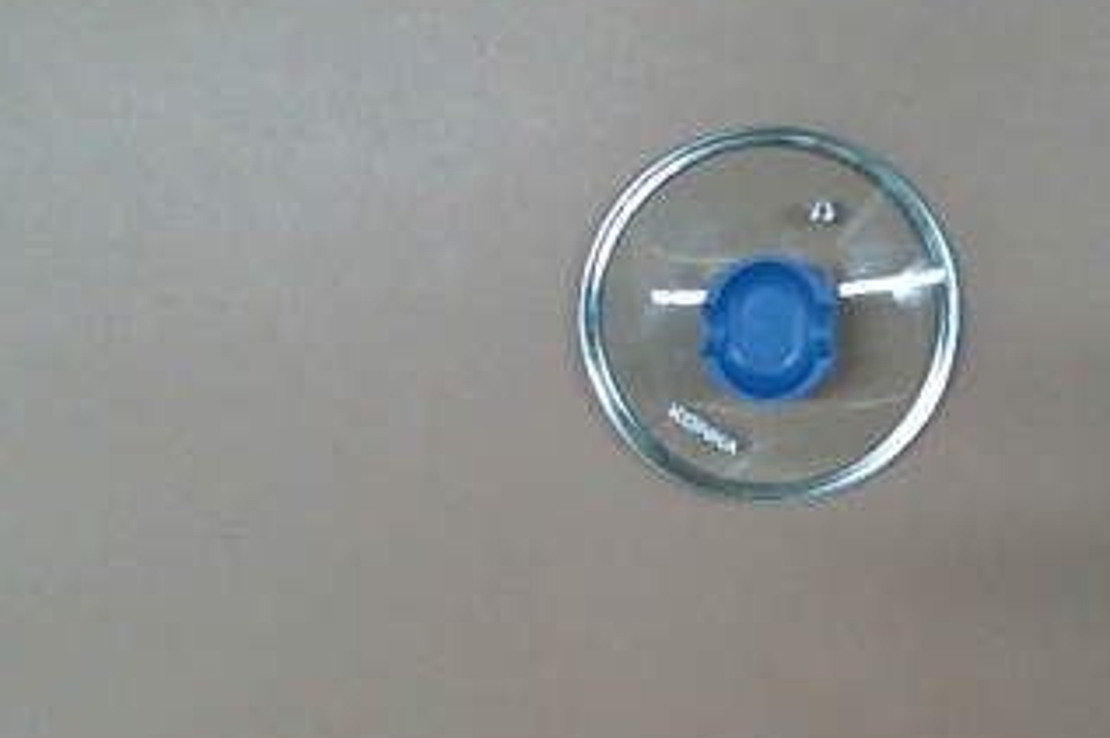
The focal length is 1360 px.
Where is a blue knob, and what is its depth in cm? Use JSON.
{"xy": [772, 313], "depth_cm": 57.1}
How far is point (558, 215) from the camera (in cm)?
61.9
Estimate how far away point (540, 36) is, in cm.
60.4
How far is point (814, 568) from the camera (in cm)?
64.8
